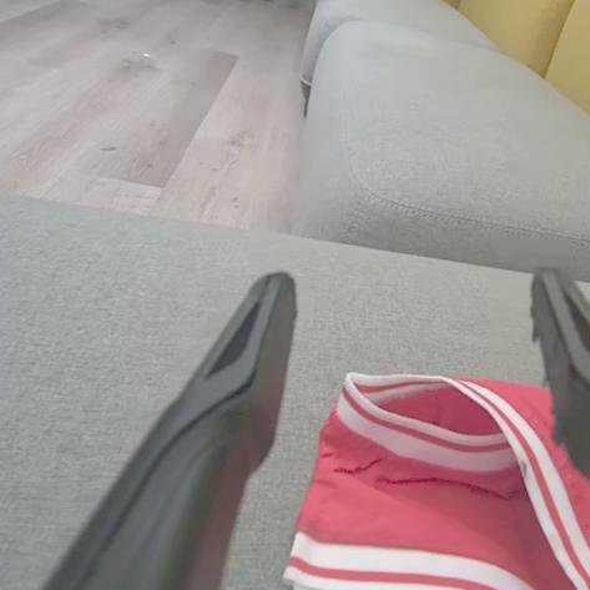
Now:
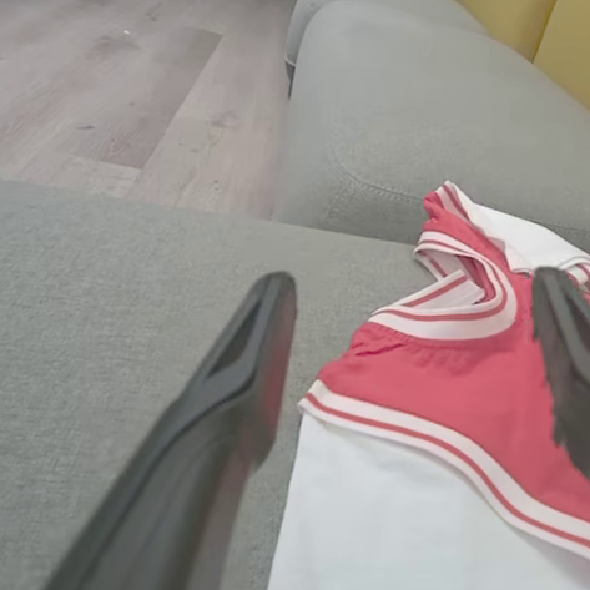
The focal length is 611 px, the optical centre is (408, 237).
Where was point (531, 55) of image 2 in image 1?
[543, 71]
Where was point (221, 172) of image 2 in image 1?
[240, 190]
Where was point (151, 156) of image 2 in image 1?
[172, 175]
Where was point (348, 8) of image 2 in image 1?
[362, 28]
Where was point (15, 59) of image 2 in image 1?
[40, 83]
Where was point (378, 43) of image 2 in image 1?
[393, 62]
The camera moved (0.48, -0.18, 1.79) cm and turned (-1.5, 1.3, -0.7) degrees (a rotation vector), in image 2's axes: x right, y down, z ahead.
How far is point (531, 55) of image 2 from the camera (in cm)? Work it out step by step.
Same point in image 1: (543, 71)
Lens distortion: small
Without the rotation = (543, 71) rotated by (1.5, -1.3, 0.7) degrees = (532, 56)
Shift in x = 532 − 531 = 1 px, too small to triangulate
Estimated depth ≈ 171.2 cm
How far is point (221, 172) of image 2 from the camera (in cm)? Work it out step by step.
Same point in image 1: (240, 190)
Lens distortion: small
Without the rotation = (240, 190) rotated by (1.5, -1.3, 0.7) degrees = (225, 171)
Shift in x = 225 − 221 = 4 px, too small to triangulate
Estimated depth ≈ 127.5 cm
